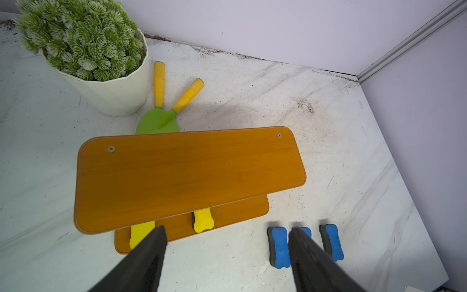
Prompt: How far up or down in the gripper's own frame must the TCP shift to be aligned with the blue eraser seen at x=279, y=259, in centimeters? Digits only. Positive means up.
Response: -25.4

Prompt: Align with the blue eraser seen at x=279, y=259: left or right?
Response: right

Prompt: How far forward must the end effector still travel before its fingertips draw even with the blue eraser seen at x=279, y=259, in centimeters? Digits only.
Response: 13.4

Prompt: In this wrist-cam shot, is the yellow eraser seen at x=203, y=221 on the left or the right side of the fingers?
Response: left

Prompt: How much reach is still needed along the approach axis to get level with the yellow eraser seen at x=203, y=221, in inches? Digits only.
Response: 5.7

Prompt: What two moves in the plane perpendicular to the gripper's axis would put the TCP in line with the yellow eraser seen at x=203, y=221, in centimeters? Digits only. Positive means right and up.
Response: -4.8, -16.5

